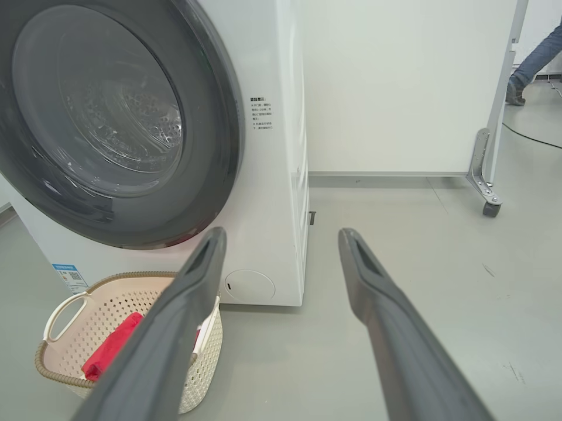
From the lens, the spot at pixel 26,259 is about 88.3 cm away.
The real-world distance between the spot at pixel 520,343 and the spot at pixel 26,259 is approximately 132.7 cm.
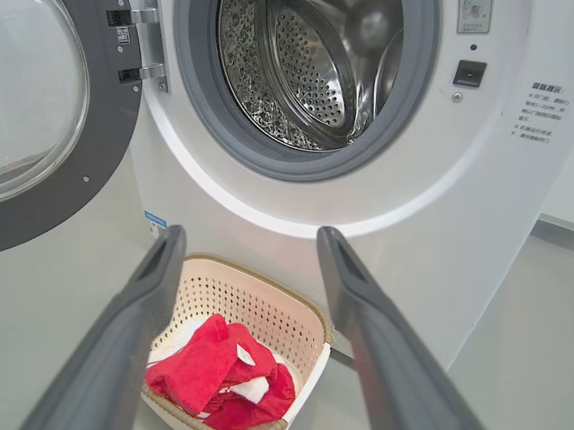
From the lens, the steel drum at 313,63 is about 72.4 cm away.
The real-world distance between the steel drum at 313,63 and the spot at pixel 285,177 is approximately 39.1 cm.
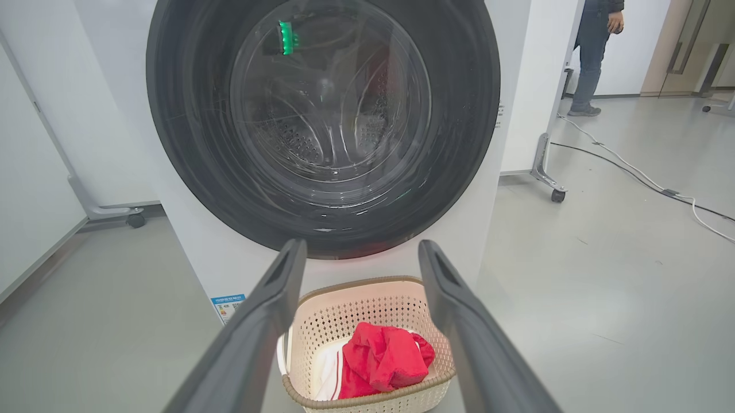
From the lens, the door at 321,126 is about 45.9 cm away.
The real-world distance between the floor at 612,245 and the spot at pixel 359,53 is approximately 93.6 cm.
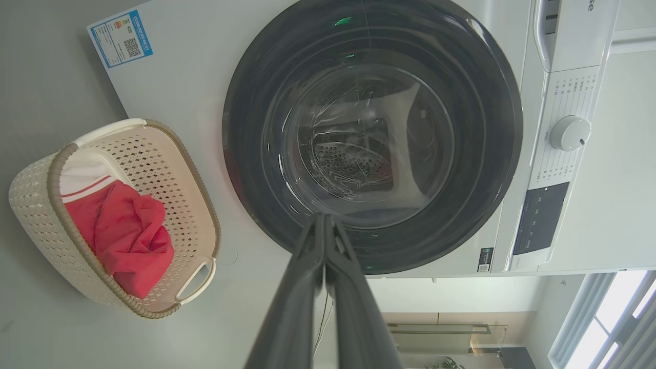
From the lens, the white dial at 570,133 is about 31.5 cm away.
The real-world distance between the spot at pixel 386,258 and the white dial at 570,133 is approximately 31.4 cm.
